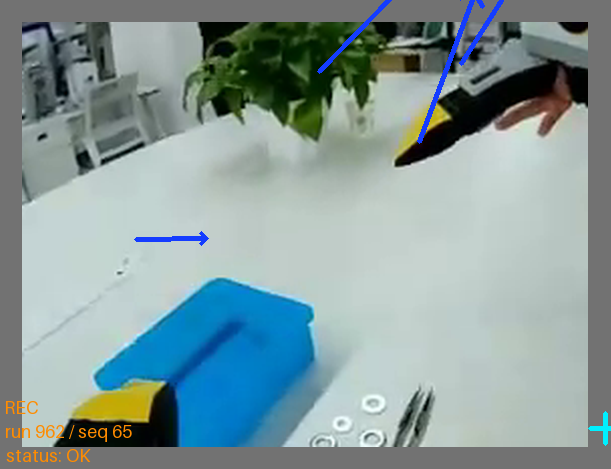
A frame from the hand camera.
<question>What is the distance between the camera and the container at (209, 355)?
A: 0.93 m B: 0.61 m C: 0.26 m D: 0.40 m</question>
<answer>D</answer>
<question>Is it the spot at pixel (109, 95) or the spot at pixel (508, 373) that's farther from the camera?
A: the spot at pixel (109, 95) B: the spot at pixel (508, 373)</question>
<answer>A</answer>
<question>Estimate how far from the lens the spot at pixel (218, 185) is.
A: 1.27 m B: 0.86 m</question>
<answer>B</answer>
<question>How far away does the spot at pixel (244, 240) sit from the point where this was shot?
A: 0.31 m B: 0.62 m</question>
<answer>B</answer>
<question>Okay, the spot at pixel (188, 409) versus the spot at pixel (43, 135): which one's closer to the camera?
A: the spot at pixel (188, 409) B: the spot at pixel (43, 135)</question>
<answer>A</answer>
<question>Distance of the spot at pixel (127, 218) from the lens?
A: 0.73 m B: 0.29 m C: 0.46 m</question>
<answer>A</answer>
